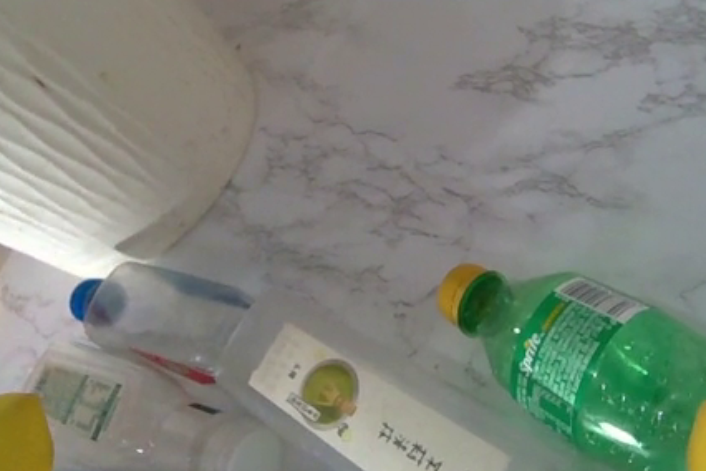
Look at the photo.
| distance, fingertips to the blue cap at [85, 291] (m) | 0.38 |
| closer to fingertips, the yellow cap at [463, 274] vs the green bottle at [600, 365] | green bottle |
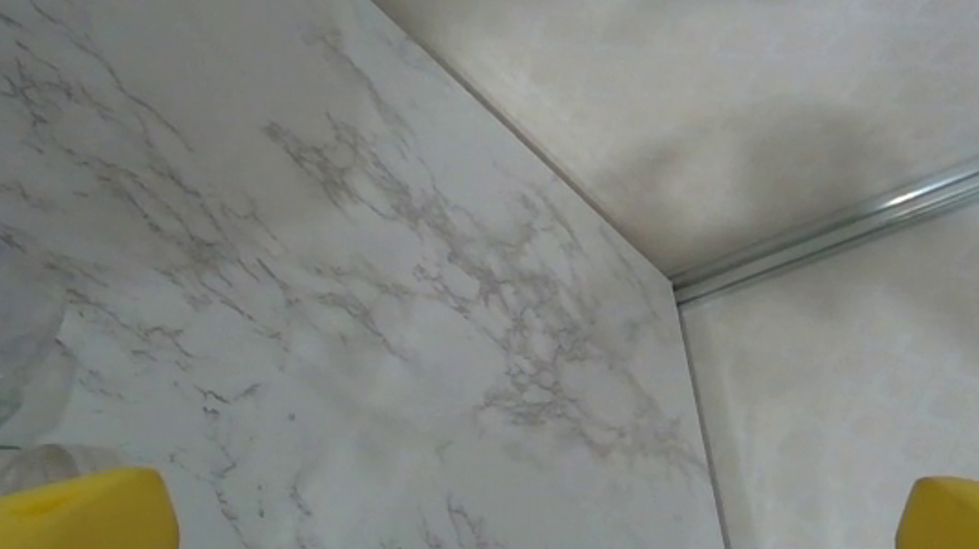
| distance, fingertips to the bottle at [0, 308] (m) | 0.22 |
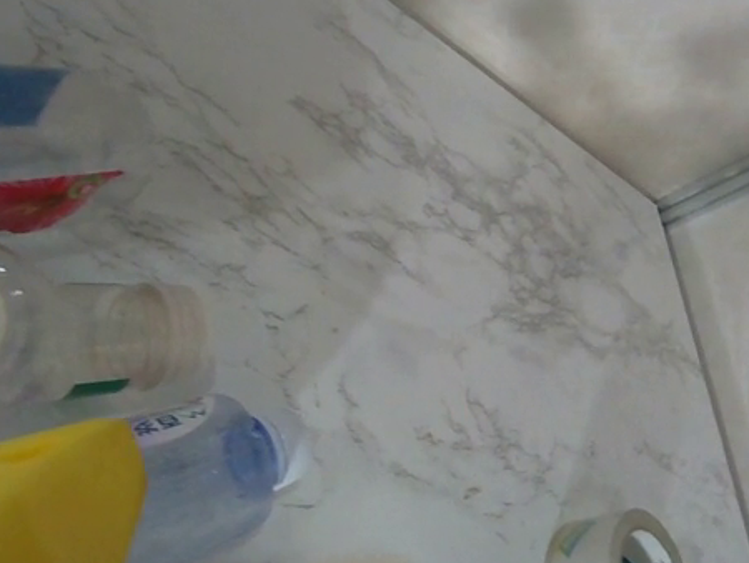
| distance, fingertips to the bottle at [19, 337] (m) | 0.16 |
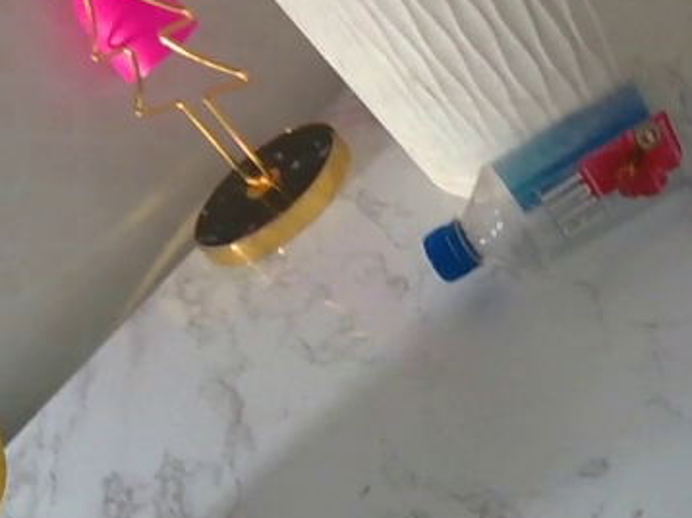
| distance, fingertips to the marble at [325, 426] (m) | 0.34 |
